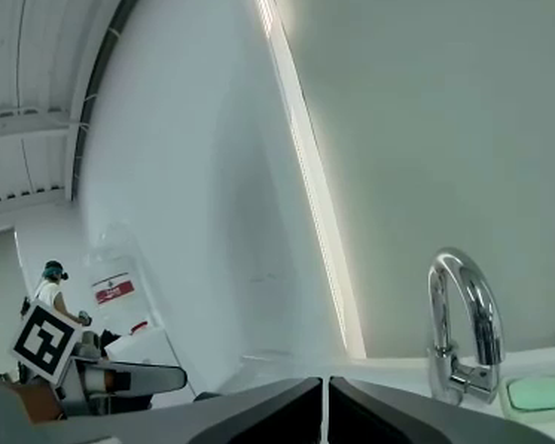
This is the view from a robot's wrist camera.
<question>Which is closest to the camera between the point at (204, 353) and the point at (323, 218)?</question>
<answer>the point at (323, 218)</answer>
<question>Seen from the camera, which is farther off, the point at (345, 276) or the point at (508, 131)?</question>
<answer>the point at (345, 276)</answer>
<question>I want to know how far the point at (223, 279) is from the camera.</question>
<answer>24.3 inches</answer>
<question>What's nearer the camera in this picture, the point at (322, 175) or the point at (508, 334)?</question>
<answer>the point at (508, 334)</answer>
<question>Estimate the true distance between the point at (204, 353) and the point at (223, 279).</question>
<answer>16.6 inches</answer>
